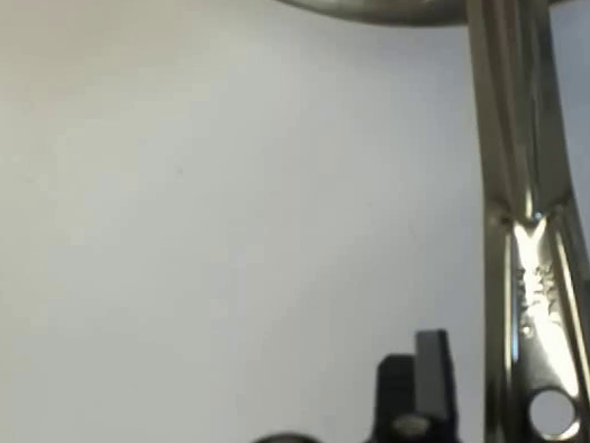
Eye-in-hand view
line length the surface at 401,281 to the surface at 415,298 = 8mm
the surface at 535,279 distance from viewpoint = 164mm
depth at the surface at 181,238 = 303mm
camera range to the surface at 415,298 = 292mm
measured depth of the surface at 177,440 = 324mm
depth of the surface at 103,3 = 288mm
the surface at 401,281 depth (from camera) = 292mm
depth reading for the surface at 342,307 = 298mm
